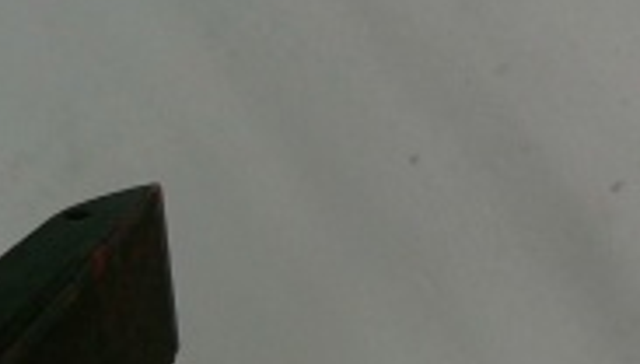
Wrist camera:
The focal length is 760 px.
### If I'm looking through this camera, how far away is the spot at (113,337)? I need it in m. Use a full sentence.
In this image, the depth of the spot at (113,337) is roughly 0.082m.

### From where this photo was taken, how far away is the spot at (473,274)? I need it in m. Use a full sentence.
The z-distance from the camera to the spot at (473,274) is 0.212m.

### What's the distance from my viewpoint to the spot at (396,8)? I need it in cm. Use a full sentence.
The distance from the camera to the spot at (396,8) is 20.8cm.

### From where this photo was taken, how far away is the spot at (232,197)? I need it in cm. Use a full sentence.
From the lens, the spot at (232,197) is about 22.5cm away.

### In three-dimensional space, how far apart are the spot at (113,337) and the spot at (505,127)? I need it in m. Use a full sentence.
The real-world distance between the spot at (113,337) and the spot at (505,127) is approximately 0.147m.

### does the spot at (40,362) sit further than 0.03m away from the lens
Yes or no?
Yes.

